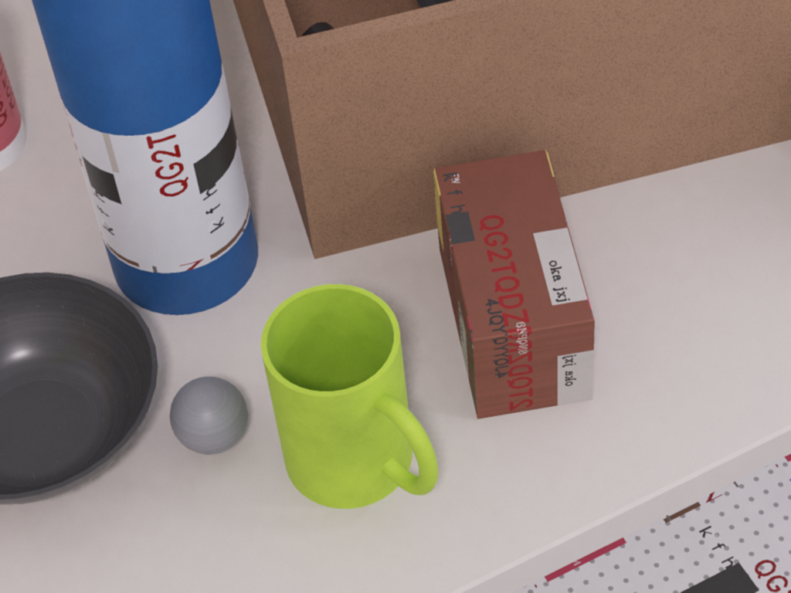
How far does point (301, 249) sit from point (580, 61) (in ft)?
0.671

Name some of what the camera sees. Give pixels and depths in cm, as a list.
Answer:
- box (514,284): 101.1 cm

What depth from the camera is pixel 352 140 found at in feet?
3.467

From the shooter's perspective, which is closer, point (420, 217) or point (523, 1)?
point (523, 1)

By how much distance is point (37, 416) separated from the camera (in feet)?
3.498

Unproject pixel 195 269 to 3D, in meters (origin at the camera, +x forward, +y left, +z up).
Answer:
(1.079, 0.114, 0.015)

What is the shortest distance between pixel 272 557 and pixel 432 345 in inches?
6.31

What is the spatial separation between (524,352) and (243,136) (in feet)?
0.920

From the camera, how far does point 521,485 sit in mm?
1022

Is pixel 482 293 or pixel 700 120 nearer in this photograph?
pixel 482 293

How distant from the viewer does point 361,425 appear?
3.153 feet

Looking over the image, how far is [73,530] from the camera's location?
40.29 inches

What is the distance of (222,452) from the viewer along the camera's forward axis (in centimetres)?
103.5

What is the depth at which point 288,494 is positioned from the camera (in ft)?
3.373

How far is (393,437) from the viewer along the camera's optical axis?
990 mm

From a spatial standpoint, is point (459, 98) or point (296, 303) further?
point (459, 98)

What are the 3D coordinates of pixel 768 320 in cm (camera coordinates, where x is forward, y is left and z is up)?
(107.8, -21.2, -1.3)

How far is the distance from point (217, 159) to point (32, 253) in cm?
17.5
